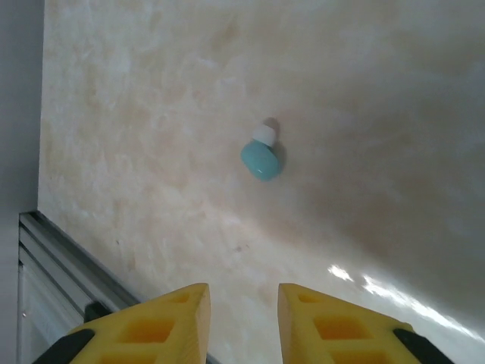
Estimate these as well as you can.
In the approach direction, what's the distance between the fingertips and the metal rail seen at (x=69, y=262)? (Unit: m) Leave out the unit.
0.184
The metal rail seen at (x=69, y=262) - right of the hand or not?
nope
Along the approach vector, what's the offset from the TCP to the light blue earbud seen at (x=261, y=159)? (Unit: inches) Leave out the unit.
2.6
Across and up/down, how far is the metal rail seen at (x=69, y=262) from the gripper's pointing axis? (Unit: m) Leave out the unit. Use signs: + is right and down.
-0.187, 0.141
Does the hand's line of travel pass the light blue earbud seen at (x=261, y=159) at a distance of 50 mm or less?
yep
